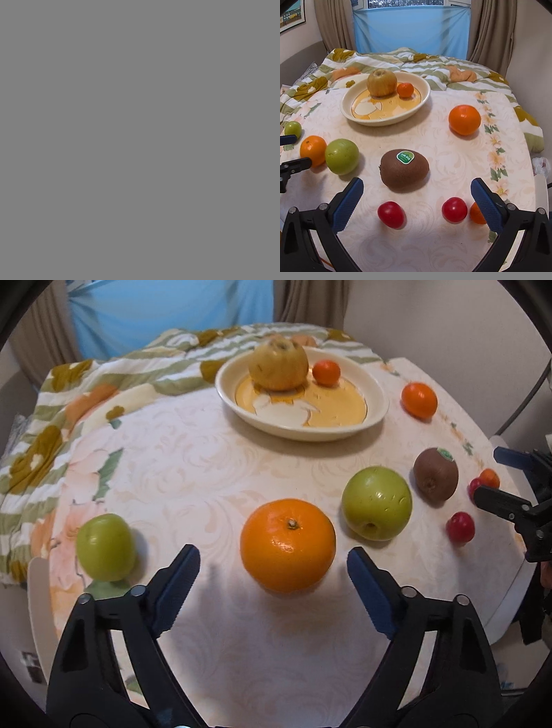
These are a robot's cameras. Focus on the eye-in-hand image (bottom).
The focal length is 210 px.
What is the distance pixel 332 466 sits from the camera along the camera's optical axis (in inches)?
7.50

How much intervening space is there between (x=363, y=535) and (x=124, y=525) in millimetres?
175

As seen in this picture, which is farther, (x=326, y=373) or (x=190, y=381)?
(x=190, y=381)

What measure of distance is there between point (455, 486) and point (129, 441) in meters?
0.36

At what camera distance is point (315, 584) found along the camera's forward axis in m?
0.14

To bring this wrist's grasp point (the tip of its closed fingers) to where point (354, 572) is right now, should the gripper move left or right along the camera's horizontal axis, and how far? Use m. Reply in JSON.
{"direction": "right", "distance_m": 0.041}

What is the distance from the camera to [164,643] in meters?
0.11

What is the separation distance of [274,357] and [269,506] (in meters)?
0.17

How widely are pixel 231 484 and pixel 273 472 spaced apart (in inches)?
1.46

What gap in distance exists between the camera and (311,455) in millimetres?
197

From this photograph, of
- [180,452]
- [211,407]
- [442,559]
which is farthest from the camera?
[211,407]

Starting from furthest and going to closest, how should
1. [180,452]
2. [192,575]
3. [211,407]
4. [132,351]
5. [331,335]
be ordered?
[132,351]
[331,335]
[211,407]
[180,452]
[192,575]

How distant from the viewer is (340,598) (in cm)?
13.2

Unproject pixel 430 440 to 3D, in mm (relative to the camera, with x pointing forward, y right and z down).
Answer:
(222, 208, -67)

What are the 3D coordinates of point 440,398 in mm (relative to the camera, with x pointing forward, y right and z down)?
(282, 314, -174)

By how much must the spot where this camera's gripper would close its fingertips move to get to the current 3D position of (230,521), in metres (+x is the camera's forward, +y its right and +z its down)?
(0.031, -0.034, -0.012)

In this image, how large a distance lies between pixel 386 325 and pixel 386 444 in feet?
3.49

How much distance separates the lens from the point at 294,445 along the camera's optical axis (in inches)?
7.97

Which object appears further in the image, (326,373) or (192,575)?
(326,373)

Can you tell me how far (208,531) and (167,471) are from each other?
0.08 meters

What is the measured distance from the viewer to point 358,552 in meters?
0.10

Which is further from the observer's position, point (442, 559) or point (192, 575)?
point (442, 559)

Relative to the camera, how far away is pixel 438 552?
14.6cm

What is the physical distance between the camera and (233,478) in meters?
0.18

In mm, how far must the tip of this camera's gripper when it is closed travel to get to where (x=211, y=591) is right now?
57

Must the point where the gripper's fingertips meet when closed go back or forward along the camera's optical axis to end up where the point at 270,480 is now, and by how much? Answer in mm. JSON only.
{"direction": "forward", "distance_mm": 51}

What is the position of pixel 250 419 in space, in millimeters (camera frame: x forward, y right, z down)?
(179, -21, -62)
